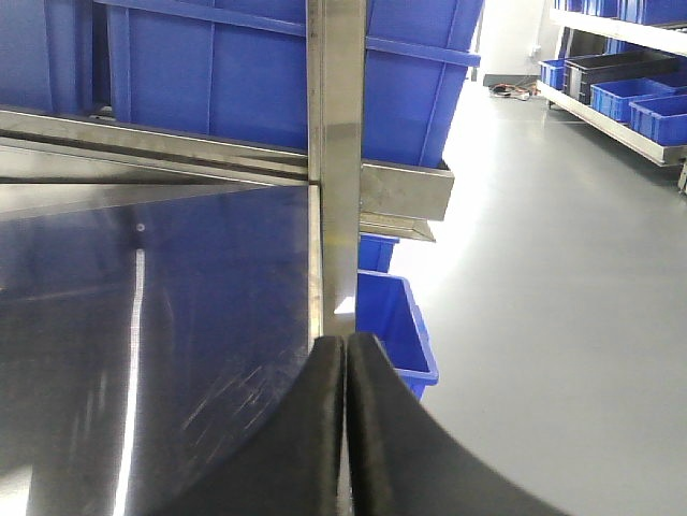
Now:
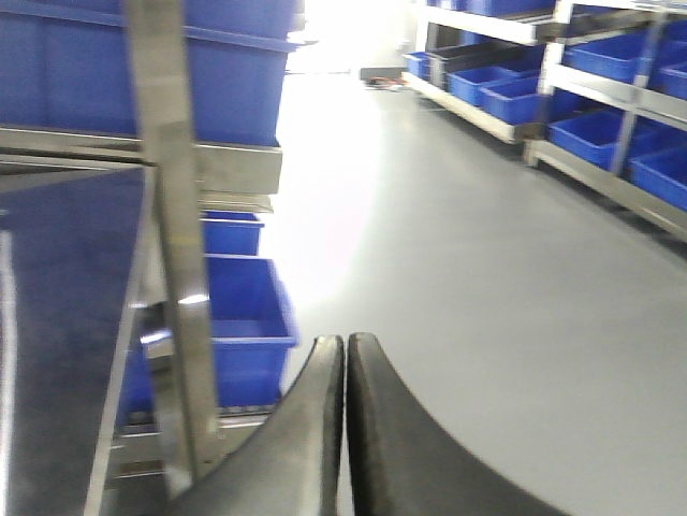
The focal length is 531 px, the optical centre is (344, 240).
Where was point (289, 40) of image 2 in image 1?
[470, 52]
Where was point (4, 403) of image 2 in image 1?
hidden
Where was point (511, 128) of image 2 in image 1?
[663, 149]
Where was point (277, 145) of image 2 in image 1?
[446, 168]
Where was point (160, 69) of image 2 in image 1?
[339, 82]
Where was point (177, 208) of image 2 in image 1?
[335, 230]
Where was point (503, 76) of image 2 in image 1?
[655, 91]
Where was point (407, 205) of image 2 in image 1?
[536, 226]
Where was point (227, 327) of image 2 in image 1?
hidden
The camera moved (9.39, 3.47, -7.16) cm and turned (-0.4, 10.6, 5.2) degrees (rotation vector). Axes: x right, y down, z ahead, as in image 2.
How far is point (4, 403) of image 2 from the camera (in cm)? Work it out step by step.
In image 1: hidden, so can't triangulate
Estimated depth ≈ 31.6 cm
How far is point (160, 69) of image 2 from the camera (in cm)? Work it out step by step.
In image 1: (339, 82)
Lens distortion: small
Without the rotation = (339, 82) rotated by (0.4, -10.6, -5.2) degrees = (224, 80)
Disparity in x = 224 - 160 = 64 px
Pixels from centre = 224 - 344 = -120 px
Depth = (focal length * move right - pixels from centre * move ahead) / disparity = (531 * 9.39 - (-120) * (-7.16)) / 64 = (4986.09 - 859.2) / 64 = 4126.89 / 64 = 64.5 cm
